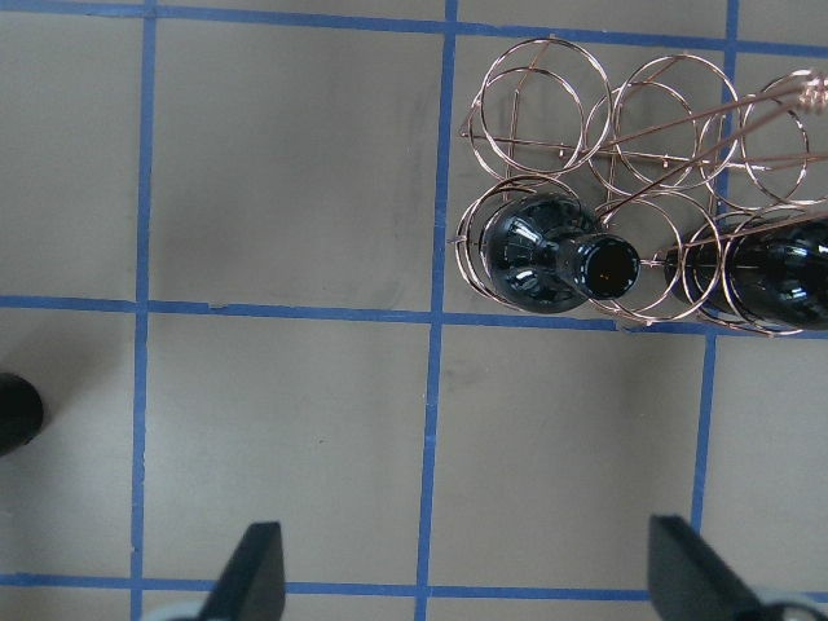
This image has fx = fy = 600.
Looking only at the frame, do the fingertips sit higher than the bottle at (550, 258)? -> No.
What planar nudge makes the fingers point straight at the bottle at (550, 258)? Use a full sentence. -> The gripper is lined up with the bottle at (550, 258) once it moves 5.8 cm to the right and 6.8 cm up.
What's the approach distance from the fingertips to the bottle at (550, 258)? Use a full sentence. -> To be level with the bottle at (550, 258), the gripper must still advance 16.6 cm.
